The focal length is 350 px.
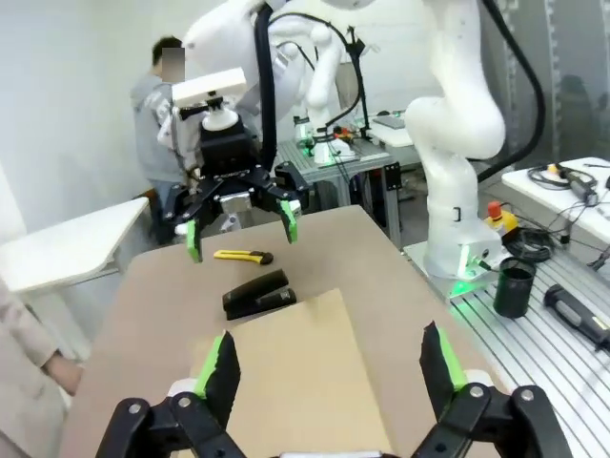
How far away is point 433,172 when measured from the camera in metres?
0.69

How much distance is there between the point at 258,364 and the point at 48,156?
77.36 inches

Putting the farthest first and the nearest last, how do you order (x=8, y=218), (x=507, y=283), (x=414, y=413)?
(x=8, y=218), (x=507, y=283), (x=414, y=413)

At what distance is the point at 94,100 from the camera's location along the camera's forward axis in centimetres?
226.6

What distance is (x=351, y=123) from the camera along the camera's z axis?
2.37 metres

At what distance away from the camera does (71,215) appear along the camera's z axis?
1748 millimetres

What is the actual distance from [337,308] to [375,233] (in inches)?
15.68

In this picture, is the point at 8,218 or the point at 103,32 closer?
the point at 8,218

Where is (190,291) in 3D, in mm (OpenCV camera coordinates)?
(-222, 108, 631)

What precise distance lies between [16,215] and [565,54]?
3.77 m

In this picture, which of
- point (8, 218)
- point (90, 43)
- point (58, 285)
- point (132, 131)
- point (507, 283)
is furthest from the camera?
point (132, 131)

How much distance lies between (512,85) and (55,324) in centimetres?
400.6

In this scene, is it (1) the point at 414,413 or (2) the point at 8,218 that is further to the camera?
(2) the point at 8,218

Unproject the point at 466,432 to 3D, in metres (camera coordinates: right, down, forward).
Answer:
(0.044, 0.054, 0.077)

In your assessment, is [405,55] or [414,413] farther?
[405,55]

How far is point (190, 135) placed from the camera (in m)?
0.38

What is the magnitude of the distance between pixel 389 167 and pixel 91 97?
228.0 cm

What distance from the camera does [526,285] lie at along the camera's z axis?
56.8 cm

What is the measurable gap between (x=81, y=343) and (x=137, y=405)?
1859mm

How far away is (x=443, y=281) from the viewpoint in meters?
0.74

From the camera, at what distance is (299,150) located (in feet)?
7.12

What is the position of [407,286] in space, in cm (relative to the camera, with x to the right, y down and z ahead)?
(16.5, 8.4, 54.5)

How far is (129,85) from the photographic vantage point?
2594mm
